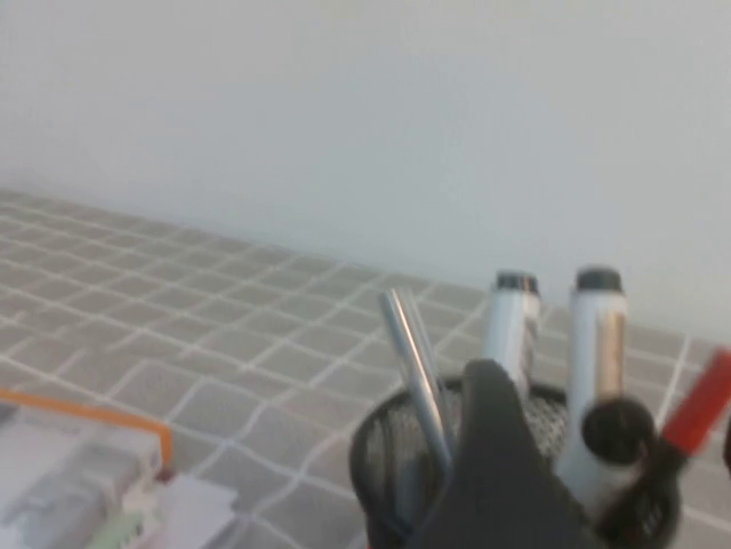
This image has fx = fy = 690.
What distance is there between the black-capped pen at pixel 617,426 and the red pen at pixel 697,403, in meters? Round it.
roughly 0.02 m
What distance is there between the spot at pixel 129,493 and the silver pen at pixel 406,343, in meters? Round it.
roughly 0.14 m
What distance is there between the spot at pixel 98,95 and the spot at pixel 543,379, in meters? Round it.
roughly 0.54 m
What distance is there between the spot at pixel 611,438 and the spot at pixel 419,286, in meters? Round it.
roughly 0.41 m
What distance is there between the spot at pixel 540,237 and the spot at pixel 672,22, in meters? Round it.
roughly 0.17 m
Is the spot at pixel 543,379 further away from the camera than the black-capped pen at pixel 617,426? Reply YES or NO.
YES
